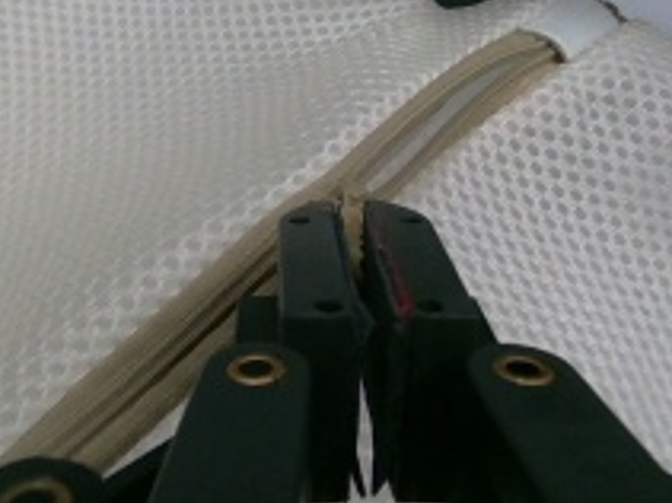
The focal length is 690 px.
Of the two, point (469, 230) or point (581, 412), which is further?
point (469, 230)

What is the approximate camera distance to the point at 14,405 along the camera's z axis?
0.355ft

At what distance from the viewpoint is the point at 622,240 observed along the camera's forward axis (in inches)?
6.51

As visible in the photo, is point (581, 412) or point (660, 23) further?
point (660, 23)

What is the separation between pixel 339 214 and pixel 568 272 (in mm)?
68

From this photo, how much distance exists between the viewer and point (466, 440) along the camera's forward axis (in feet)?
0.24

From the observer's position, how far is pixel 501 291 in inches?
5.68

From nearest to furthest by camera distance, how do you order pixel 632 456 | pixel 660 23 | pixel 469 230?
pixel 632 456
pixel 469 230
pixel 660 23

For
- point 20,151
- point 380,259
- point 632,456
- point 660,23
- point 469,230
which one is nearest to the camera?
point 632,456

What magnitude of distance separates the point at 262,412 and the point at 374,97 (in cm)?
11.3

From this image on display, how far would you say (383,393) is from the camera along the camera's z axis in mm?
84

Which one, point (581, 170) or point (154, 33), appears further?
point (154, 33)

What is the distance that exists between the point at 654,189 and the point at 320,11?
0.10m

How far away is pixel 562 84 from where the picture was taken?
16.6cm

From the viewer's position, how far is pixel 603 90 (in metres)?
0.17

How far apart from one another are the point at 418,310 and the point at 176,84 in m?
0.14

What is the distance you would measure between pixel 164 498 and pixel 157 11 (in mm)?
184

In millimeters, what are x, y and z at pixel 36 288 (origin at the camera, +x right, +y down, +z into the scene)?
(-70, 9, 157)

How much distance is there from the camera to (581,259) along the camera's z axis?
160 mm

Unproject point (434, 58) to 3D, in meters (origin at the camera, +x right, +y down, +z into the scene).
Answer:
(0.025, -0.049, 0.175)

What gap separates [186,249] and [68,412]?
3.5cm

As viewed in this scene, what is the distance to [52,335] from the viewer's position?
119 millimetres

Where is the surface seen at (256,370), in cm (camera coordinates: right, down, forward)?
(-0.9, 1.3, 7.3)
